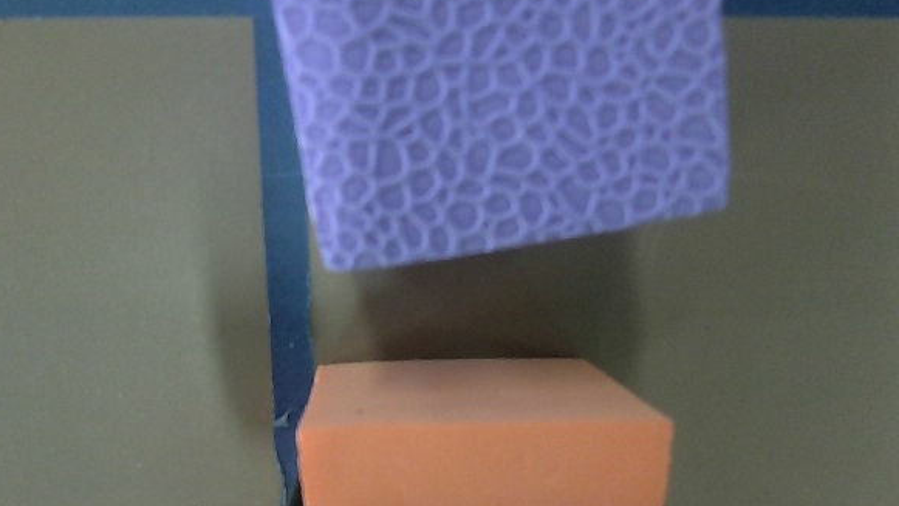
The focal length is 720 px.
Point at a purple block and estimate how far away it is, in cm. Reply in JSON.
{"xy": [491, 102], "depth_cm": 9.5}
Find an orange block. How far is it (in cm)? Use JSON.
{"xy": [485, 494], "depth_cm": 11.8}
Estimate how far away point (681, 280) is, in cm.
17.0
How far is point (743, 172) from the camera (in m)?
0.165
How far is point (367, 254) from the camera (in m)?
0.100
